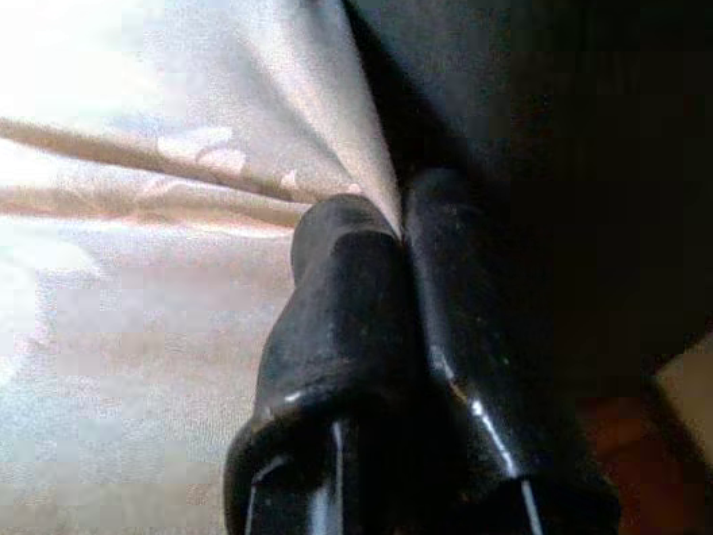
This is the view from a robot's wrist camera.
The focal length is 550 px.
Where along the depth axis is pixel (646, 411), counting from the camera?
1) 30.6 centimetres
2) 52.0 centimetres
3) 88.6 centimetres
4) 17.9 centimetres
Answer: 3
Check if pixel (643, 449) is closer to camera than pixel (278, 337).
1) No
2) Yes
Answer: 1
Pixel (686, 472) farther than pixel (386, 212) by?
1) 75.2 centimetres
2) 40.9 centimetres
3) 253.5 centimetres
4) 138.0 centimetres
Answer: 1
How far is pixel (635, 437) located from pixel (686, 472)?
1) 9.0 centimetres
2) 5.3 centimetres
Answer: 1
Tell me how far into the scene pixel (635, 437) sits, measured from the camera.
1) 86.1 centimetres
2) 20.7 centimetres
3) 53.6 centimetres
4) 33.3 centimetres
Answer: 1
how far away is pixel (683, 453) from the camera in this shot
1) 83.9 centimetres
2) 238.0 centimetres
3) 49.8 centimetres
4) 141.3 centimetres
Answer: 1
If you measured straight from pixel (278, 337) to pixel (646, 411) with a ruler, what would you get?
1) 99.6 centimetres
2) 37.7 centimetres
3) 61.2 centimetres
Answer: 1
